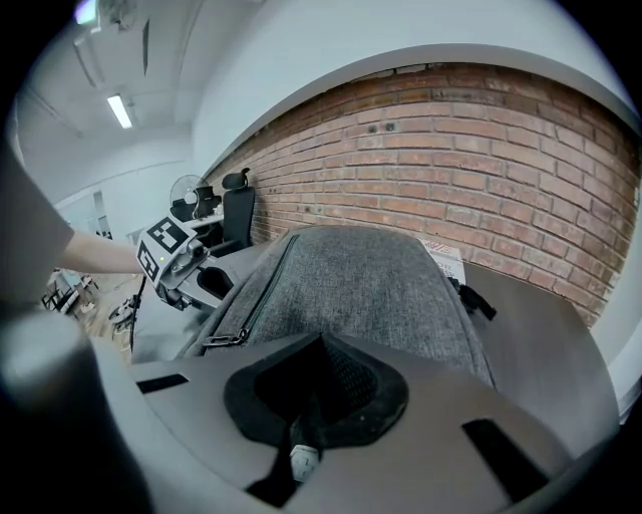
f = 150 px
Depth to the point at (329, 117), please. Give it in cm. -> Approximately 55.2 cm.
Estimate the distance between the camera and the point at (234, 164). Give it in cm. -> Approximately 133.8 cm.
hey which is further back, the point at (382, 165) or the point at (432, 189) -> The point at (382, 165).
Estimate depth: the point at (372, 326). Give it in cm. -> Approximately 11.7 cm.
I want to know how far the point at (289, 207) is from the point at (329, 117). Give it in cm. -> Approximately 56.9 cm.
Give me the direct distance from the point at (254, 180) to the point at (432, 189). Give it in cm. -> Approximately 128.6 cm.
